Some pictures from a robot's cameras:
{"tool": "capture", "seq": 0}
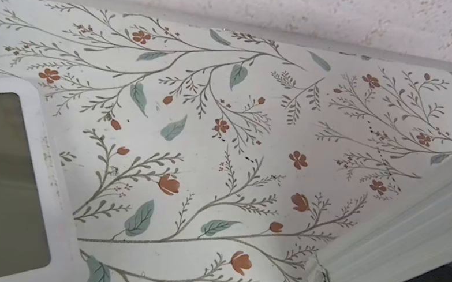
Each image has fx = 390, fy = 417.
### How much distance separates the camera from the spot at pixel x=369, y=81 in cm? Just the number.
42.2

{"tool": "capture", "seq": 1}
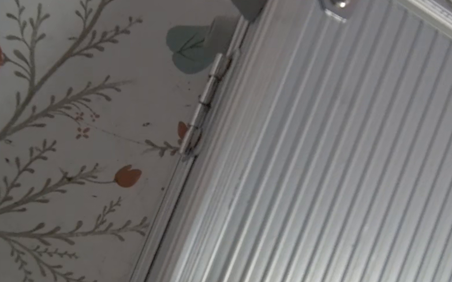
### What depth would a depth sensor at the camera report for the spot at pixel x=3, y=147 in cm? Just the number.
13.9

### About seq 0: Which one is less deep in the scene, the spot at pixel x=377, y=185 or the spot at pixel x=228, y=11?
spot at pixel x=377, y=185

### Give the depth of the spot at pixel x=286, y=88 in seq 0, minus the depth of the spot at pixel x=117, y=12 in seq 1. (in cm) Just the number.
22.4

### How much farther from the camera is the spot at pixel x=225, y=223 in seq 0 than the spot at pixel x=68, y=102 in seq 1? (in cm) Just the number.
13.1

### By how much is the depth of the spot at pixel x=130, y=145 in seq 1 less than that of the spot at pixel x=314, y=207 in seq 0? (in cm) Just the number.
15.7

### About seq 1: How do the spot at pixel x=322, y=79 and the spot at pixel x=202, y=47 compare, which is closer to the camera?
spot at pixel x=322, y=79

